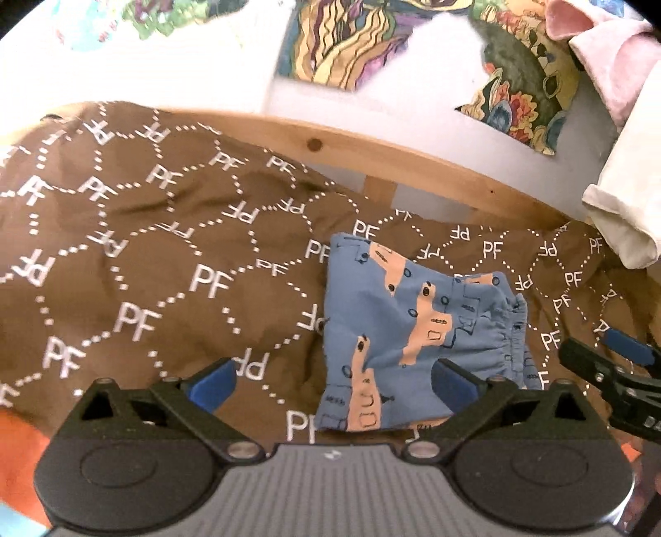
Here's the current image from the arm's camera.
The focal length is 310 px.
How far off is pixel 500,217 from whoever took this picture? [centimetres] 44.9 cm.
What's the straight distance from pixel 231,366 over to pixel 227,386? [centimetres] 1.0 cm.
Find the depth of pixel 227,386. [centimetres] 12.4 cm.
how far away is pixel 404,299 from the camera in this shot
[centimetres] 27.5 cm.
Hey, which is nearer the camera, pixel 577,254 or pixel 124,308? Pixel 124,308.
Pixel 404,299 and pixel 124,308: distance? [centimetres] 23.6 cm.
